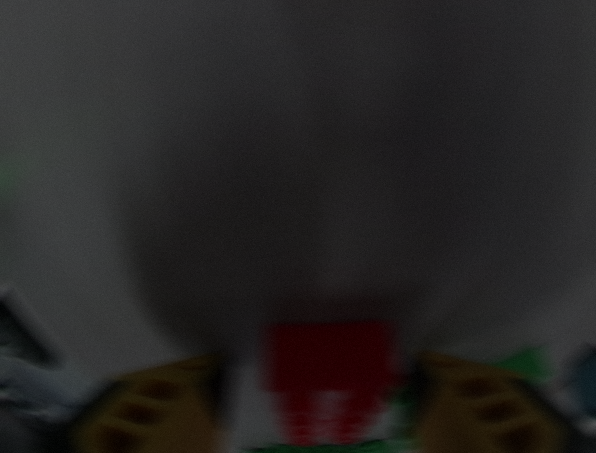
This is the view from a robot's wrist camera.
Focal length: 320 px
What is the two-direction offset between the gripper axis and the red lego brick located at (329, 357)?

0.1 inches to the right, 1.0 inches up

